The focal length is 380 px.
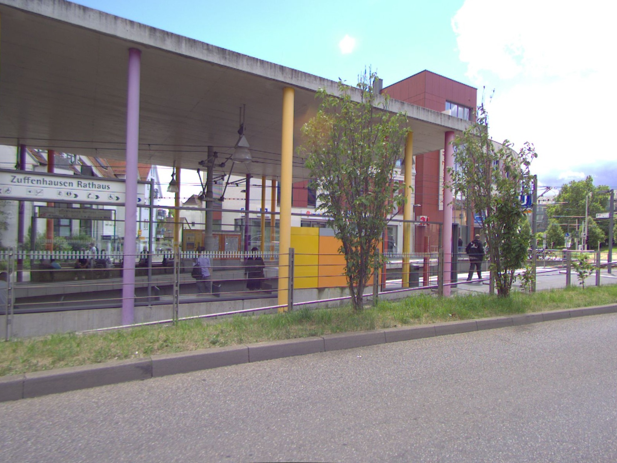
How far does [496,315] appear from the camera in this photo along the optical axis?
260 inches

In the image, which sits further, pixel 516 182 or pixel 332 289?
pixel 332 289

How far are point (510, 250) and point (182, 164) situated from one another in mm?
16836

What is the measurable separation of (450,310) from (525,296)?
2965 mm

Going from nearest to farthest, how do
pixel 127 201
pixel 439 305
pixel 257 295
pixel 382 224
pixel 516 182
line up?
1. pixel 382 224
2. pixel 439 305
3. pixel 127 201
4. pixel 516 182
5. pixel 257 295

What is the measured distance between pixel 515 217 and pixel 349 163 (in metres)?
4.74

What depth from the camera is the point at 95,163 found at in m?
38.9

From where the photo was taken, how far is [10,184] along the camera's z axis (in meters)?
6.83

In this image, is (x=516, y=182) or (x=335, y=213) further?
(x=516, y=182)

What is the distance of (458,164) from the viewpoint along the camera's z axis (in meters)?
8.56

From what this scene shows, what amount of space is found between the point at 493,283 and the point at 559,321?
5.53ft

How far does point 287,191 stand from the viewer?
9.20 metres

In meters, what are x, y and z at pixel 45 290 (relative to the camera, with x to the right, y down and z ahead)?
(-10.44, 2.25, 14.68)

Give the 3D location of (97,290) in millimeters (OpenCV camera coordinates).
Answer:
(-9289, 2498, 16334)

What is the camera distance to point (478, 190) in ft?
30.6

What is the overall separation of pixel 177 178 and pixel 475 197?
16045 millimetres

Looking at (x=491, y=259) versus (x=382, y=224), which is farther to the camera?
(x=491, y=259)

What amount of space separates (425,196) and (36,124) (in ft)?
98.4

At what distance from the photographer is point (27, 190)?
6.96 metres

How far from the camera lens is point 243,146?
34.3 ft

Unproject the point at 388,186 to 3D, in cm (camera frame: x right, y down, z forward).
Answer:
(126, -69, 607)

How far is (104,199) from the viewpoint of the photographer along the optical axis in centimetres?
762

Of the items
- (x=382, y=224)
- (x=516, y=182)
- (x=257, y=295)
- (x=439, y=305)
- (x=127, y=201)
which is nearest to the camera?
(x=382, y=224)
